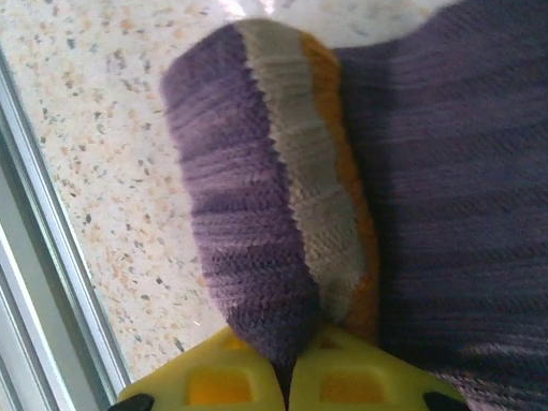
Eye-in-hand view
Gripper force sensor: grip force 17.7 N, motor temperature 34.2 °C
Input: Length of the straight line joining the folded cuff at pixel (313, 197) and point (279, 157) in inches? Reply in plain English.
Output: ~0.4 inches
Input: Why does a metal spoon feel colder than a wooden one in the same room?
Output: Metal conducts heat away from your hand faster than wood does.
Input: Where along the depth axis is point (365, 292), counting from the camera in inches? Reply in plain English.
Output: The depth is 3.4 inches.
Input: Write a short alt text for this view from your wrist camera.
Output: A yellow gripper pinches a striped knitted garment lying on a speckled surface.
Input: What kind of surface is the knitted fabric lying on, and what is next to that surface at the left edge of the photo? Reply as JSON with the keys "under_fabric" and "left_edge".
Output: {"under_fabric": "speckled surface", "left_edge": "metallic rails"}
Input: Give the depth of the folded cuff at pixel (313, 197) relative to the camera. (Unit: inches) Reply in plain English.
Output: Roughly 3.0 inches.
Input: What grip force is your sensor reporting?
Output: 17.7 N
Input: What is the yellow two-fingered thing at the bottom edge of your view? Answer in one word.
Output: Gripper
